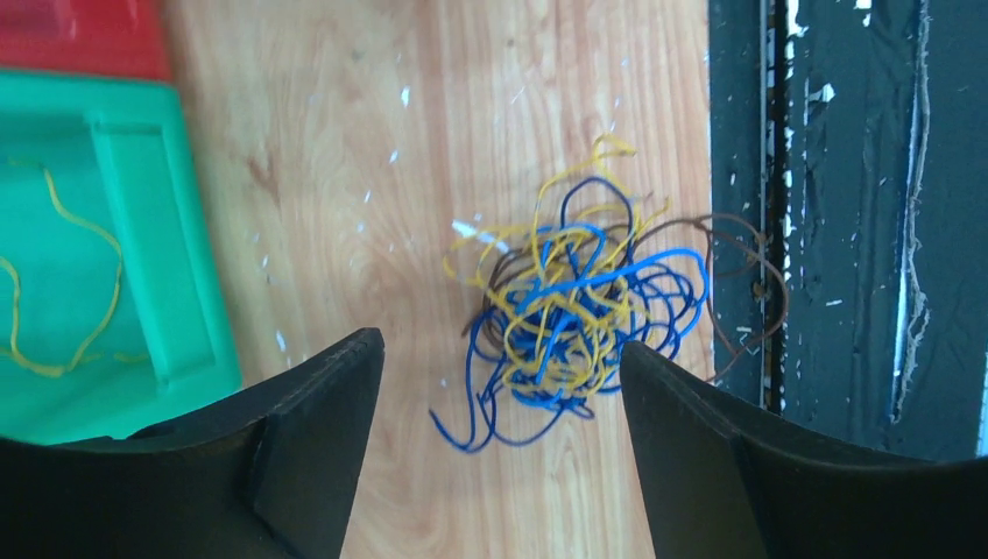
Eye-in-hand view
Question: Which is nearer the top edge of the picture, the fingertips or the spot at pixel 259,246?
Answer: The spot at pixel 259,246.

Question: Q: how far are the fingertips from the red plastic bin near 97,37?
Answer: 16.4 cm.

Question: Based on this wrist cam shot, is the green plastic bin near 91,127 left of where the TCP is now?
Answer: Yes.

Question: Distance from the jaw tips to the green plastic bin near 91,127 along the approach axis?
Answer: 6.2 cm.

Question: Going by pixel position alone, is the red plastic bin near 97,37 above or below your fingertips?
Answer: Above.

